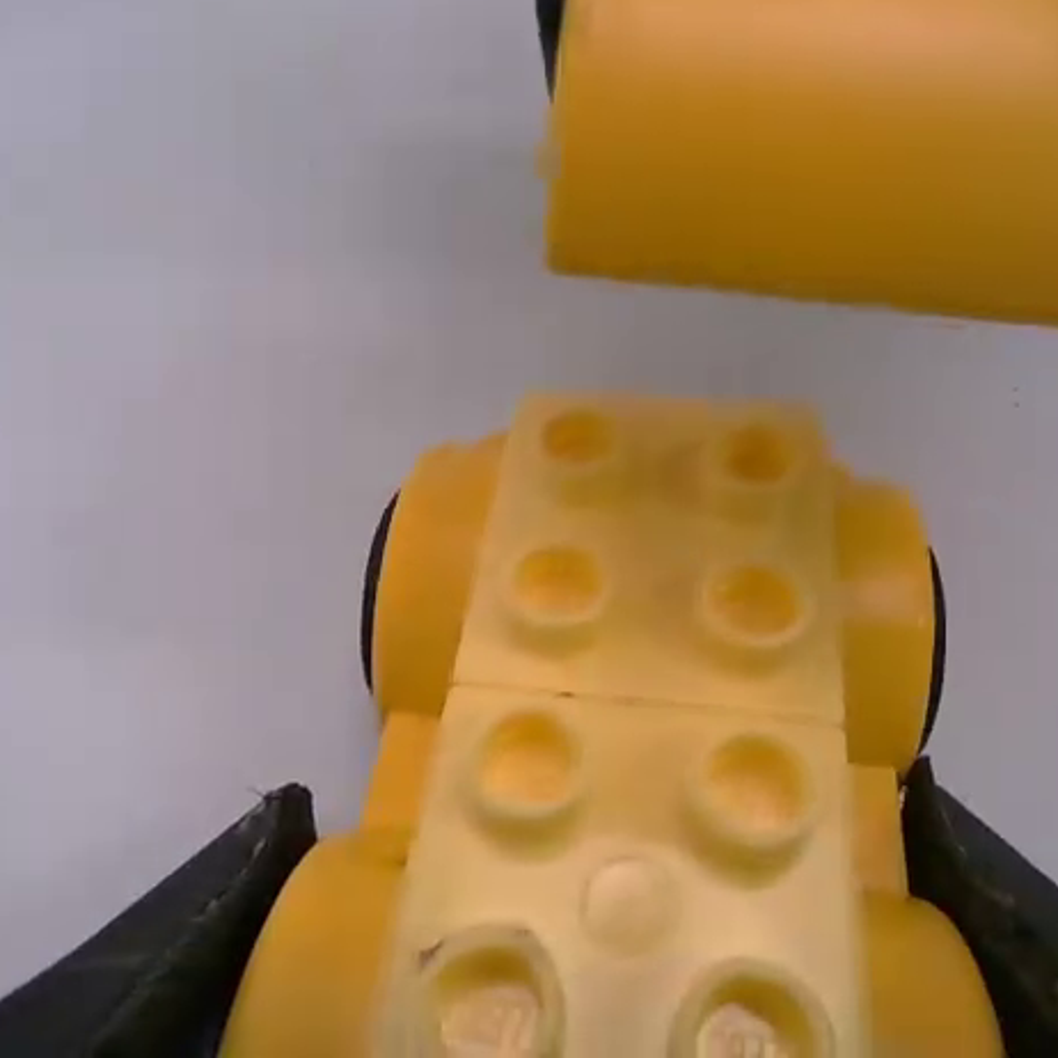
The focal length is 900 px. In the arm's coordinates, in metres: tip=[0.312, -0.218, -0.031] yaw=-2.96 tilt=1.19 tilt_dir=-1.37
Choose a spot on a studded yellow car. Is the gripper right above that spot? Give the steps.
Studded yellow car: pixel (630, 749)
Spot straight below the gripper: (585, 841)
Offset right in the image: about 0.005 m
Offset up in the image: about -0.006 m, after correcting for the viewing angle (in raw pixels, the point is above the landing spot)
Image right, in the arm's axes = (cos(yaw), sin(yaw)) = (cos(-2.96), sin(-2.96)) = (-0.984, -0.181)
Image up, in the arm's axes = (-sin(yaw), cos(yaw)) = (0.181, -0.984)
Move = offset right * image right + offset up * image up = 0.005 * (-0.984, -0.181) + (-0.006) * (0.181, -0.984) = (-0.006, 0.005) m
Goal = tip + move = (0.312, -0.218) + (-0.006, 0.005) = (0.306, -0.213) m
Distance to move = sqrt((-0.006)^2 + 0.005^2) = 0.008 m
Lined up (within 0.02 m)? 0.008 < 0.02, so yes
